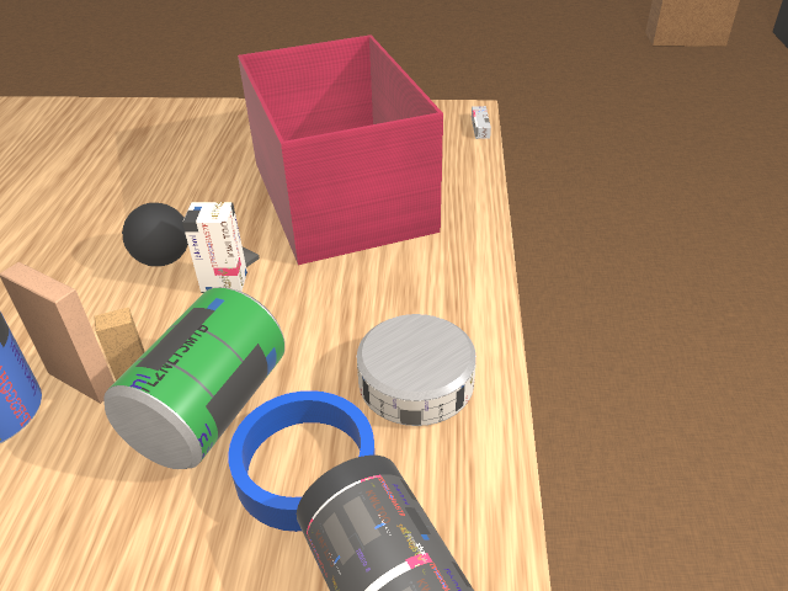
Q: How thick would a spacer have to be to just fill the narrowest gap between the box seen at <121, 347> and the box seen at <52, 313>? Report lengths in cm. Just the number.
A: 0.5
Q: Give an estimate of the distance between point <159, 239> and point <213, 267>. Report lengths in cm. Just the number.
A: 5.6
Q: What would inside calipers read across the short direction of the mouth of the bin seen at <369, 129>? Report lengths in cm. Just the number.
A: 13.2
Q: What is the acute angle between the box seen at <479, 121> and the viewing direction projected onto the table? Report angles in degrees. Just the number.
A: 1
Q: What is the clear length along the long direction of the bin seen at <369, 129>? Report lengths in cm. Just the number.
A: 18.6
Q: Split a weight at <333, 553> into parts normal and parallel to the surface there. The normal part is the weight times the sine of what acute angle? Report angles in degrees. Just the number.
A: 37
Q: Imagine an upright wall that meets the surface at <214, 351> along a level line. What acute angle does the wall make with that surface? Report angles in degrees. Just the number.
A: 58
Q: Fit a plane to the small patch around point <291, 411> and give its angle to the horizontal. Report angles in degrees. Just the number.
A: 90
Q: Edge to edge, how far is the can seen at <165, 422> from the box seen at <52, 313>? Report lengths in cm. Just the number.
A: 3.8
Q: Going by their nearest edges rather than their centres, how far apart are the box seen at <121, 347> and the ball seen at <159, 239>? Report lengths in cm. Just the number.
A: 9.8
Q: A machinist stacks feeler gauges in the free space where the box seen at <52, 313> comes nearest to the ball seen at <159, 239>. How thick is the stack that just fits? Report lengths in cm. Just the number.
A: 10.6
